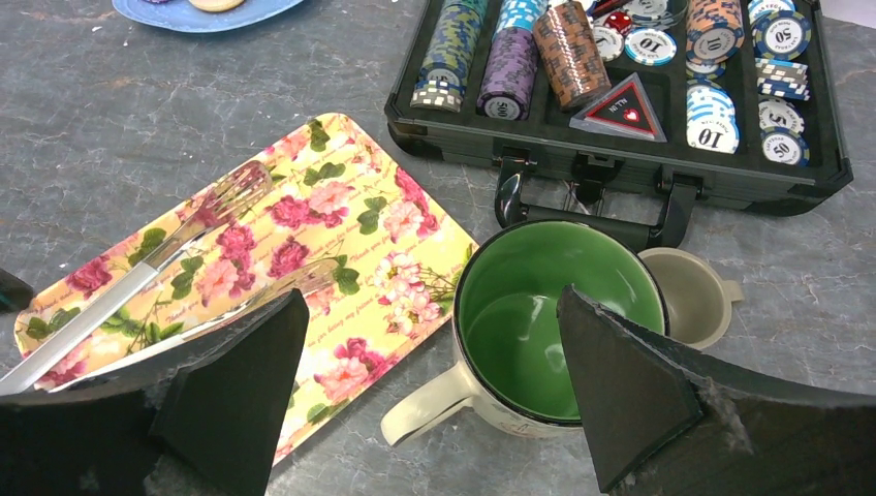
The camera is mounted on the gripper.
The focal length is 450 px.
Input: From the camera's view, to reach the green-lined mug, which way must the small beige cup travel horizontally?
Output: left
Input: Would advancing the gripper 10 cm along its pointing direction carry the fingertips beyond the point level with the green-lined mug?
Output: Yep.
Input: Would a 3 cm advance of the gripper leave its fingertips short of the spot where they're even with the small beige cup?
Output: Yep.
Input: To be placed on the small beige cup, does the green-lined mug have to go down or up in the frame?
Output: up
